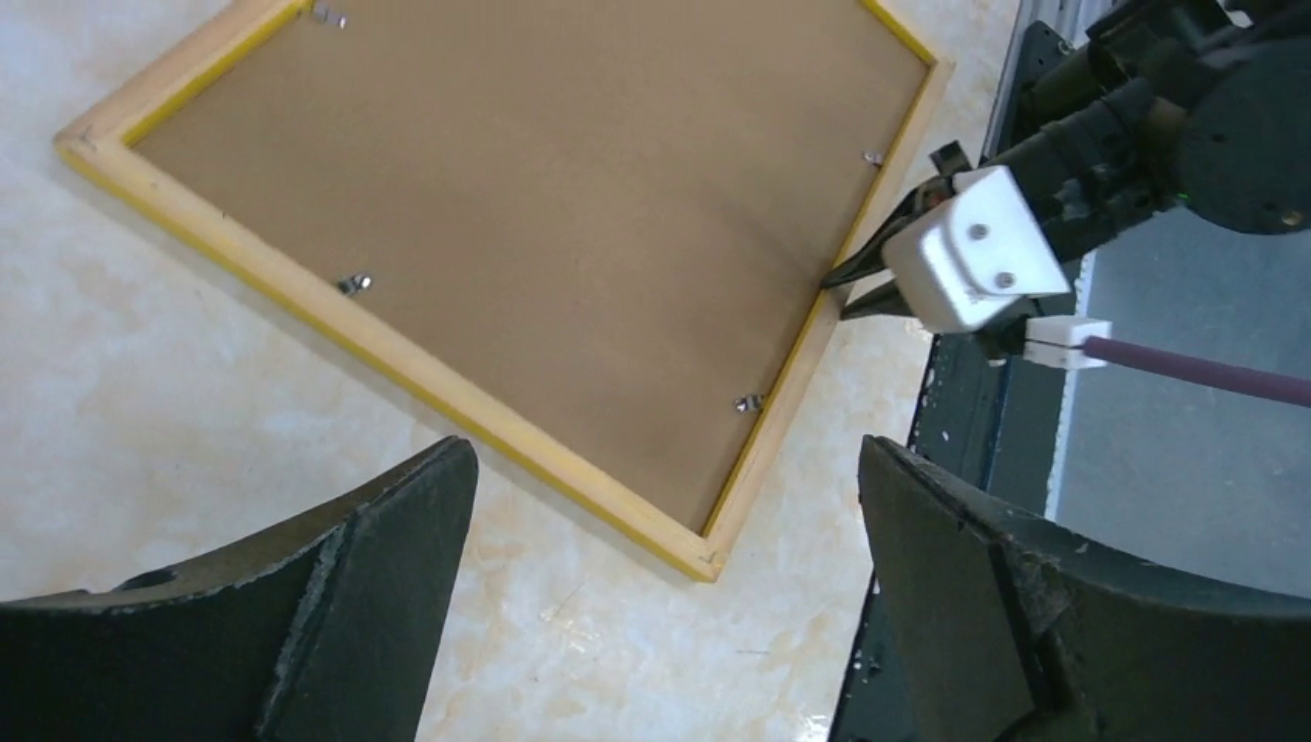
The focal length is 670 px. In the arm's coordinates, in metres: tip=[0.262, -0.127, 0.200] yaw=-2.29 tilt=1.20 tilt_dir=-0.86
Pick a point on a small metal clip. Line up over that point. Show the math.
Small metal clip: at (353, 285)
Spot straight below the gripper: (530, 524)
Offset right in the image: about -0.090 m
Offset up in the image: about 0.103 m
Image right, in the arm's axes = (cos(yaw), sin(yaw)) = (cos(-2.29), sin(-2.29)) = (-0.659, -0.752)
Image up, in the arm's axes = (-sin(yaw), cos(yaw)) = (0.752, -0.659)
Move = offset right * image right + offset up * image up = -0.090 * (-0.659, -0.752) + 0.103 * (0.752, -0.659) = (0.137, 0.000) m
Goal = tip + move = (0.262, -0.127) + (0.137, 0.000) = (0.399, -0.127) m
Length of the move = sqrt(0.137^2 + 0.000^2) = 0.137 m
Already lined up (within 0.02 m)? 0.137 >= 0.02, so no
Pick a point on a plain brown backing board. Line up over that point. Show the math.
Plain brown backing board: at (580, 169)
Spot straight below the gripper: (530, 524)
Offset right in the image: about 0.014 m
Offset up in the image: about 0.194 m
Image right, in the arm's axes = (cos(yaw), sin(yaw)) = (cos(-2.29), sin(-2.29)) = (-0.659, -0.752)
Image up, in the arm's axes = (-sin(yaw), cos(yaw)) = (0.752, -0.659)
Move = offset right * image right + offset up * image up = 0.014 * (-0.659, -0.752) + 0.194 * (0.752, -0.659) = (0.137, -0.138) m
Goal = tip + move = (0.262, -0.127) + (0.137, -0.138) = (0.399, -0.265) m
Length of the move = sqrt(0.137^2 + (-0.138)^2) = 0.194 m
Already lined up (within 0.02 m)? 0.194 >= 0.02, so no
